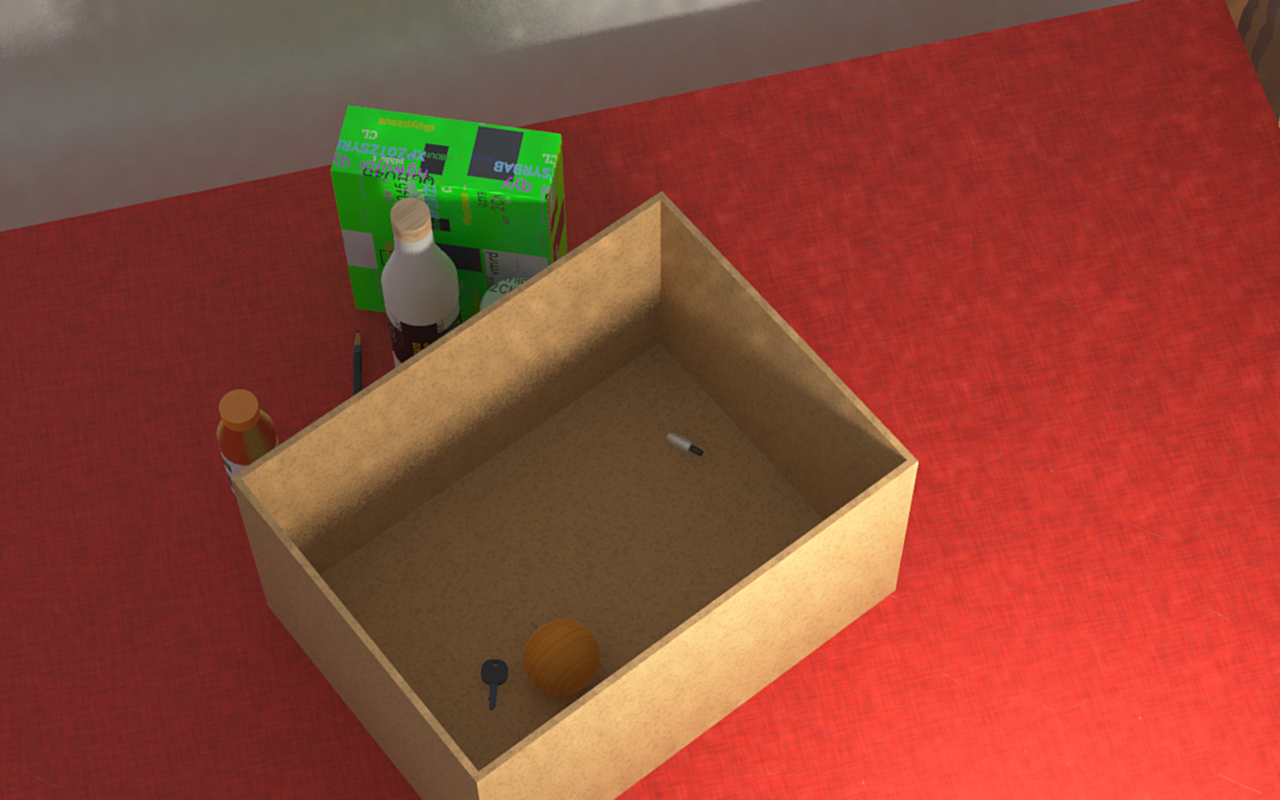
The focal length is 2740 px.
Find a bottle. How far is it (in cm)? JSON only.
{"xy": [418, 283], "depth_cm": 213.5}
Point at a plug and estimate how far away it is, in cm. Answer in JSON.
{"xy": [683, 443], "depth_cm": 223.6}
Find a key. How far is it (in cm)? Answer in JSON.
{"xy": [494, 677], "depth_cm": 214.4}
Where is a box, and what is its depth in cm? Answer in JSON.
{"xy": [463, 191], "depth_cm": 212.8}
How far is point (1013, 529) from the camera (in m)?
2.211
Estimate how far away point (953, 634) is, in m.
2.167
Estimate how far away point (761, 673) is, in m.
2.115
